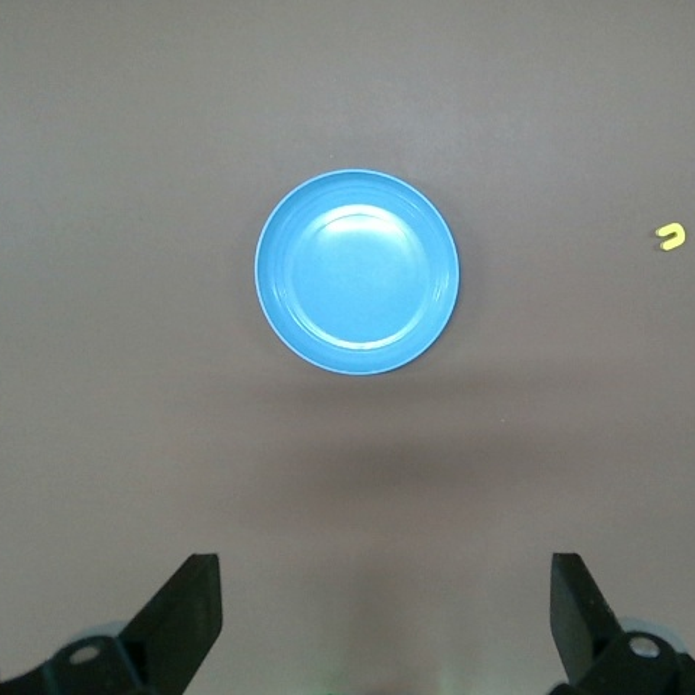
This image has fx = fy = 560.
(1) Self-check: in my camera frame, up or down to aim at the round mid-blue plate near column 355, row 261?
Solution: Up
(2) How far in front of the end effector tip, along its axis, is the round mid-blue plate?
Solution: Roughly 16.1 inches
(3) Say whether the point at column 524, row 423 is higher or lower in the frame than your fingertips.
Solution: Higher
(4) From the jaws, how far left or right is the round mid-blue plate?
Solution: Left: 2.3 inches
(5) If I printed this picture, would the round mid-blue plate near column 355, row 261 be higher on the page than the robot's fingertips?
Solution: Yes
